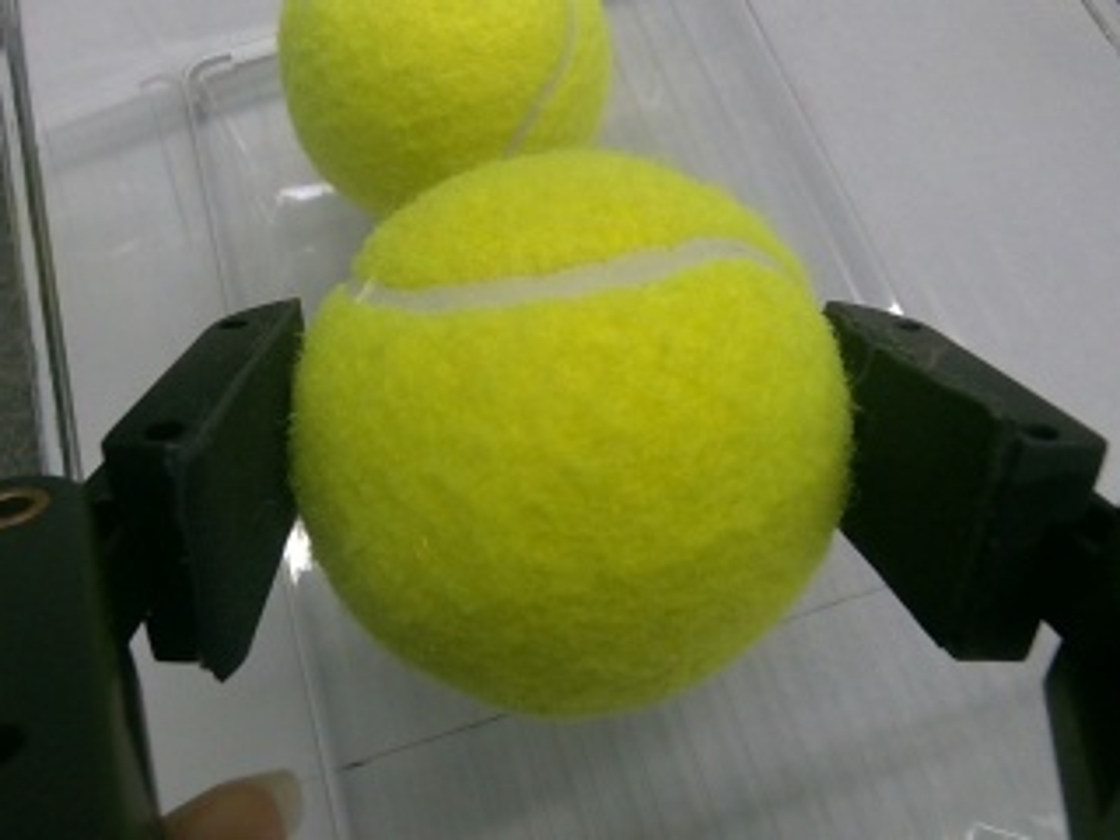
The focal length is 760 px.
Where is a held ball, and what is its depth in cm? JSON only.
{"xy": [442, 89], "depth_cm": 12.9}
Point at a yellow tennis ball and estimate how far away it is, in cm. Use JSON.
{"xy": [572, 432], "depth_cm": 7.5}
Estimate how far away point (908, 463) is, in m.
0.09
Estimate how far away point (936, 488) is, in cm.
8.5
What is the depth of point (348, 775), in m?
0.15
